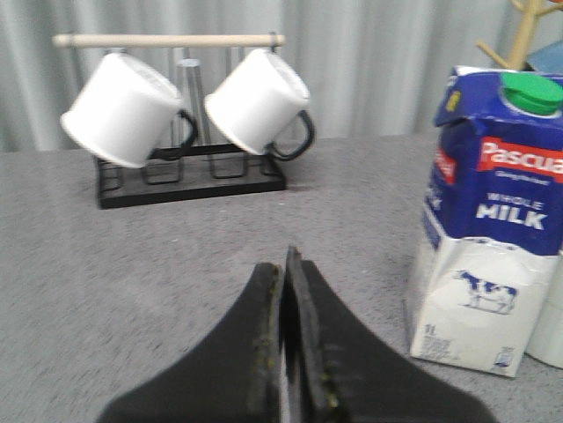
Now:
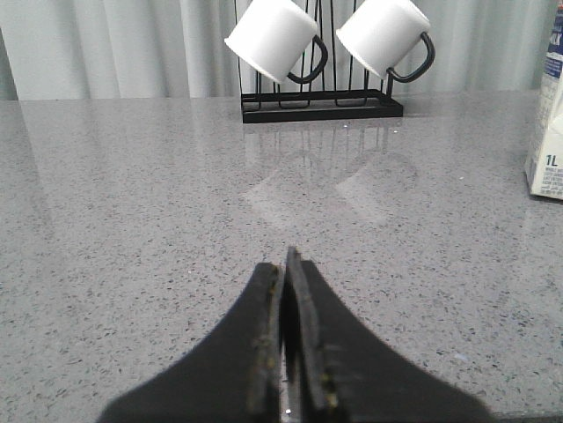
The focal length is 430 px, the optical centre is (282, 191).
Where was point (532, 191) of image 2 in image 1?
[411, 353]
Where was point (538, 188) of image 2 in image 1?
[417, 352]
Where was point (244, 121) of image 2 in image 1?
[103, 205]
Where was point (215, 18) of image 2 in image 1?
[63, 56]
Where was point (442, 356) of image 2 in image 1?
out of view
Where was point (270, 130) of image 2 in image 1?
[130, 224]
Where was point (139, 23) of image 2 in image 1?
out of view
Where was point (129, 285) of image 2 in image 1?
out of view
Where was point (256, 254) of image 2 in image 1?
out of view
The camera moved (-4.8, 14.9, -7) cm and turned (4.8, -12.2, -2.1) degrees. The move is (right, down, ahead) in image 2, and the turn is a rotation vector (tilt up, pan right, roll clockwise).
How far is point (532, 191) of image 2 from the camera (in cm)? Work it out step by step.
Match in image 1: (411, 353)
Lens distortion: small
Without the rotation = (411, 353) rotated by (-4.8, 12.2, 2.1) degrees = (519, 421)
Shift in y = 421 − 191 = 230 px
Pixels from centre = 421 − 191 = 230 px
Depth = (focal length × move down − pixels from centre × move ahead) / shift = (430 × 14.9 − 230 × (-7)) / 230 = (6407 − (-1610)) / 230 = 8017 / 230 = 34.9 cm
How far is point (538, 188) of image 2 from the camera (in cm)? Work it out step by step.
Match in image 1: (417, 352)
Lens distortion: small
Without the rotation = (417, 352) rotated by (-4.8, 12.2, 2.1) degrees = (527, 421)
Shift in y = 421 − 188 = 233 px
Pixels from centre = 421 − 191 = 230 px
Depth = (focal length × move down − pixels from centre × move ahead) / shift = (430 × 14.9 − 230 × (-7)) / 233 = (6407 − (-1610)) / 233 = 8017 / 233 = 34.4 cm
